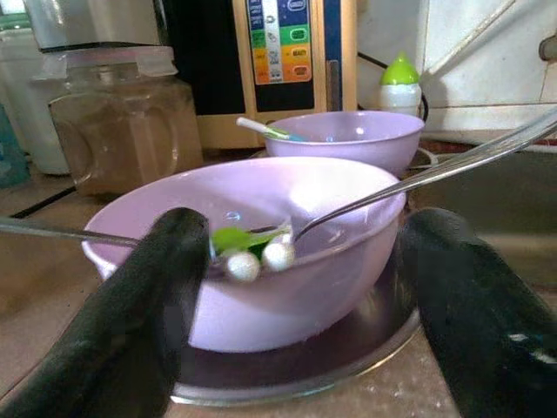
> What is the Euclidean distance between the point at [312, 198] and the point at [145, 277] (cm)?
About 16 cm
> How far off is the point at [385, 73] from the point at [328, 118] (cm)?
About 13 cm
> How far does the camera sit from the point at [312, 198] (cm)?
About 22 cm
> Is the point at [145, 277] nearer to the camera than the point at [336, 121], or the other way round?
The point at [145, 277]
